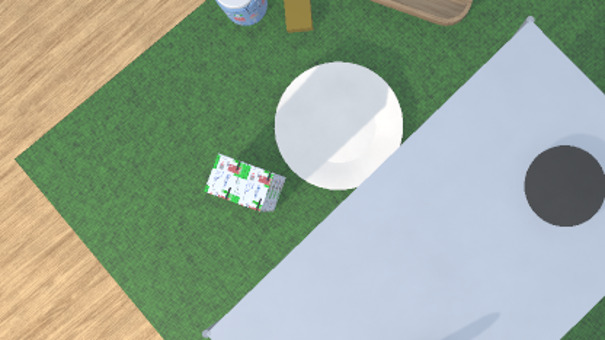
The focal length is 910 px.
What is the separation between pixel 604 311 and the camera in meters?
1.571

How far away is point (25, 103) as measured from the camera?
2.609 m

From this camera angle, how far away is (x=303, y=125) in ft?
5.338

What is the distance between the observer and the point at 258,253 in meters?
1.628

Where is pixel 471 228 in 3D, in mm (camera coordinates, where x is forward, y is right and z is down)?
(957, 180, 63)

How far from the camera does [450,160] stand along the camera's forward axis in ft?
3.156

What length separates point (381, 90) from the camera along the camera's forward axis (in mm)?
1605

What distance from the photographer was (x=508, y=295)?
37.43 inches

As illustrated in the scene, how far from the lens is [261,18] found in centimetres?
163.4

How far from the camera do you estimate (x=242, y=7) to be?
1523mm
